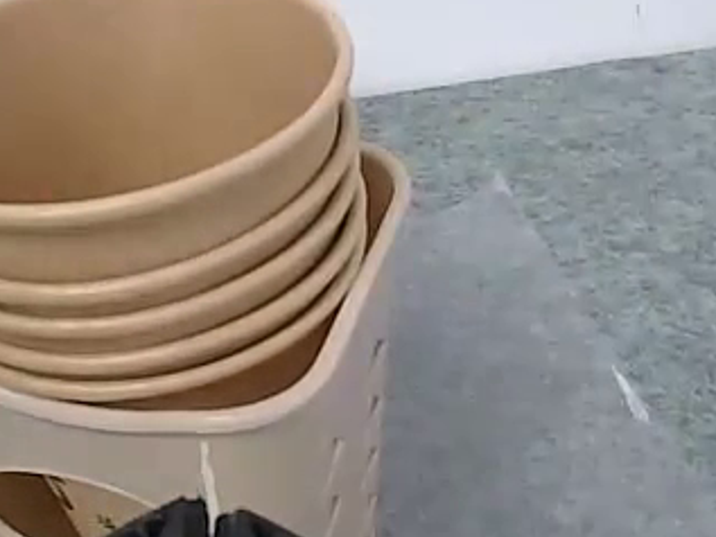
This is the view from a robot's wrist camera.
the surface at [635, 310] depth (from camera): 39.5 centimeters
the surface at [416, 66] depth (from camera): 51.8 centimeters
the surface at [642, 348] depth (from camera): 38.0 centimeters
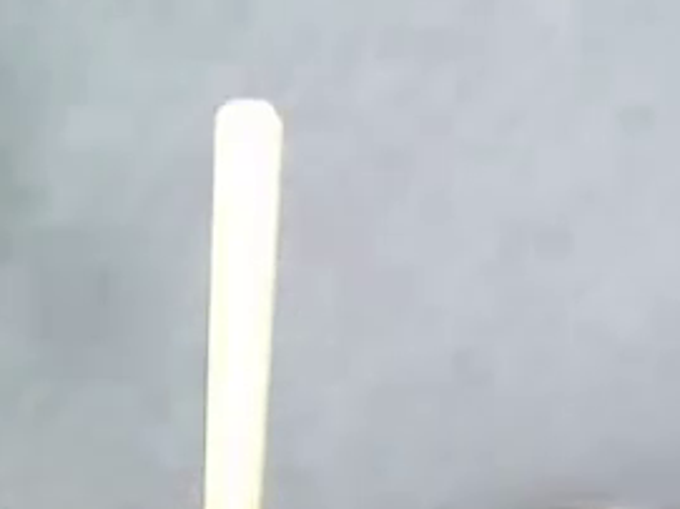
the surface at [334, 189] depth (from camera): 31.2 centimeters
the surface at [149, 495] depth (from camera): 27.6 centimeters
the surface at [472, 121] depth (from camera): 32.8 centimeters
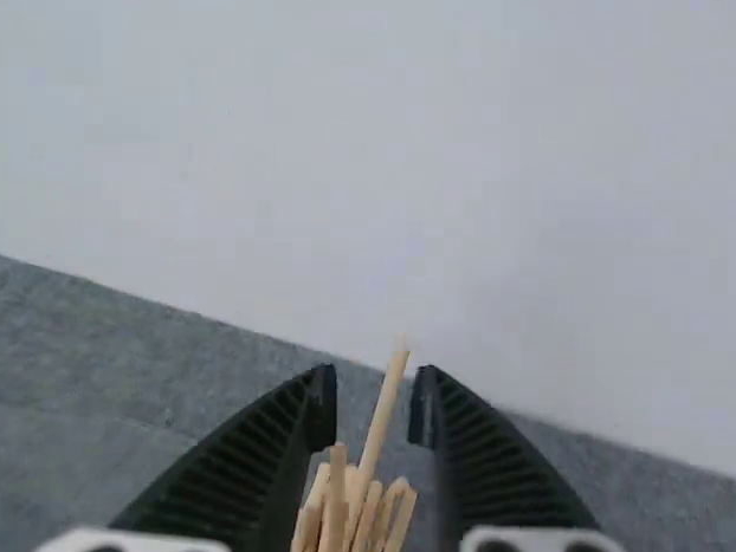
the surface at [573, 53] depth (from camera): 26.9 centimeters
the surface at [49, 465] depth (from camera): 36.5 centimeters
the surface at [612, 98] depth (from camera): 27.9 centimeters
